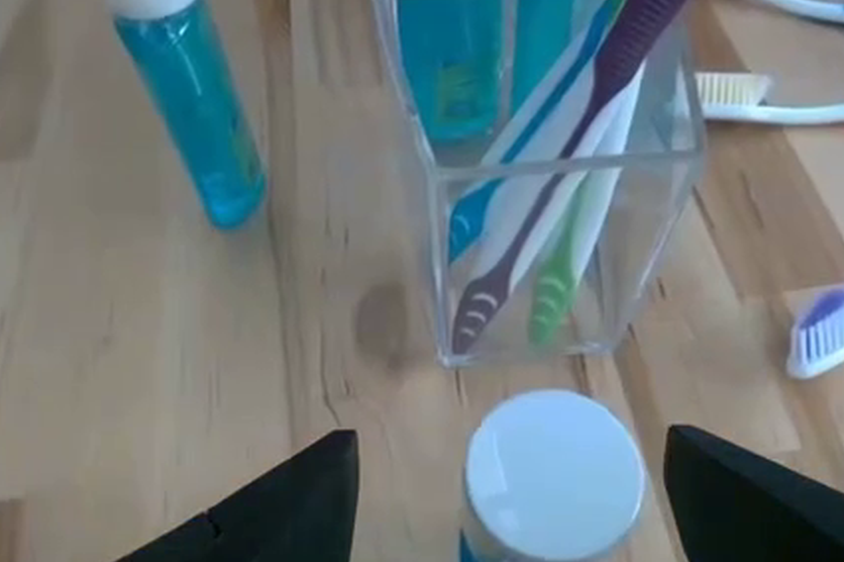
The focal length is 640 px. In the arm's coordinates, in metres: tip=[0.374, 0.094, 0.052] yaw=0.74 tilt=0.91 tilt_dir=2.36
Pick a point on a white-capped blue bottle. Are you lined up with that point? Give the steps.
White-capped blue bottle: at (547, 509)
Going straight down, the gripper lands at: (524, 448)
Gap right in the picture: about 0.002 m
Gap up in the picture: about -0.019 m
Picture right, in the arm's axes = (cos(yaw), sin(yaw)) = (cos(0.74), sin(0.74)) = (0.738, 0.674)
Picture up, in the arm's axes = (-sin(yaw), cos(yaw)) = (-0.674, 0.738)
Move = gap right * picture right + gap up * picture up = 0.002 * (0.738, 0.674) + (-0.019) * (-0.674, 0.738) = (0.014, -0.013) m
Target = tip + move = (0.374, 0.094) + (0.014, -0.013) = (0.388, 0.081) m
Length of the move = sqrt(0.014^2 + (-0.013)^2) = 0.019 m
Lined up (within 0.02 m)? 0.019 < 0.02, so yes
